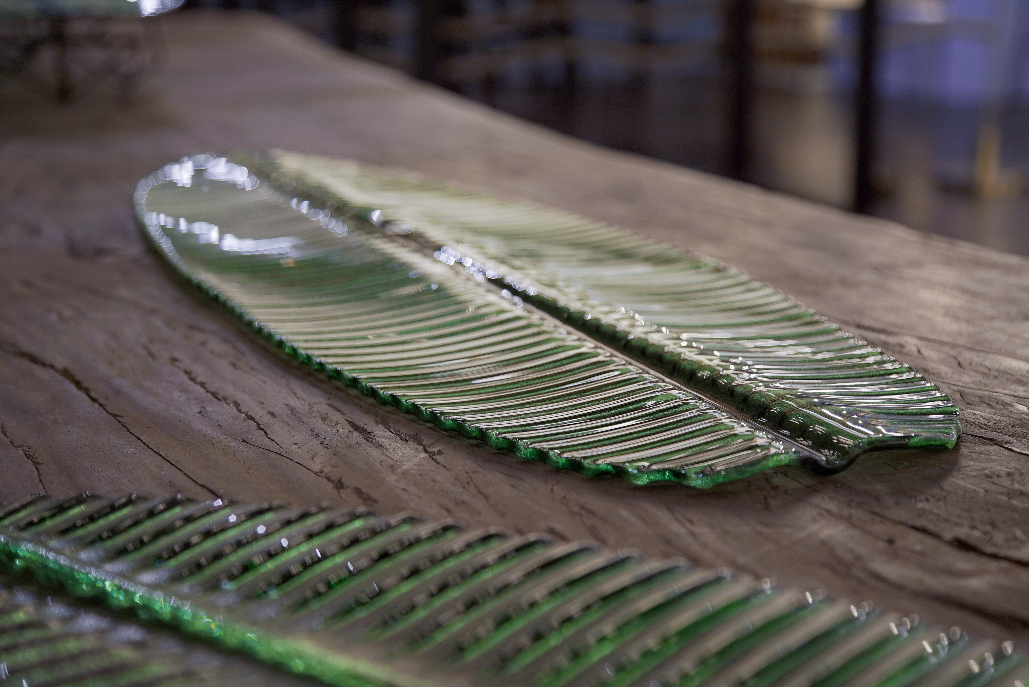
Prompt: How far is the green glass platter at pixel column 530, row 324 from me, looking through this camera?
Response: 72 cm

